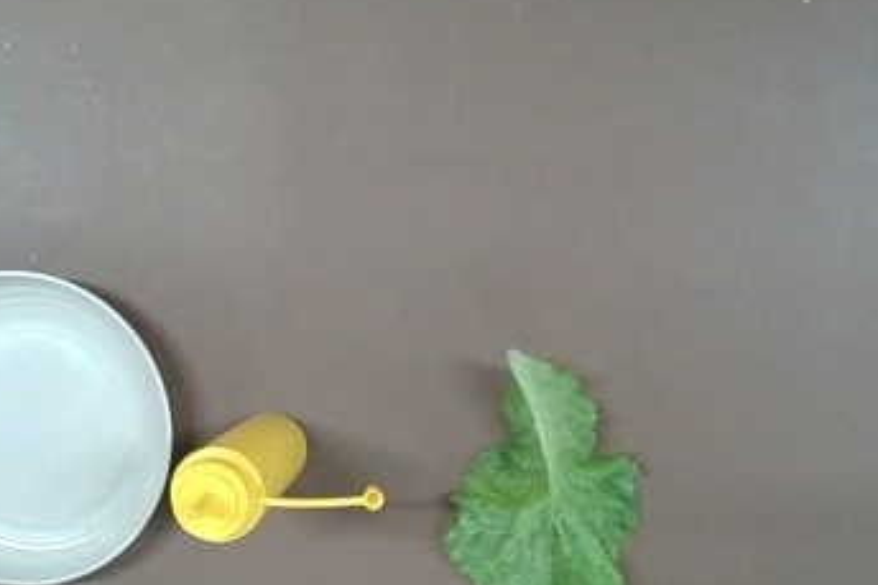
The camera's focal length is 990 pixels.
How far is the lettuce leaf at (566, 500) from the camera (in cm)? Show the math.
Real span ≈ 10.7 cm
Endpoints: (474, 464), (637, 528)
Apparent span = √((637 − 474)² + (528 − 464)²) = 175 px
Distance = focal length × real span / apparent span = 990 × 10.7 / 175 = 60.5 cm
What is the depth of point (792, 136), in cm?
58.1
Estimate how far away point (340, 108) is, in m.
0.603
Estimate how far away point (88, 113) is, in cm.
61.8
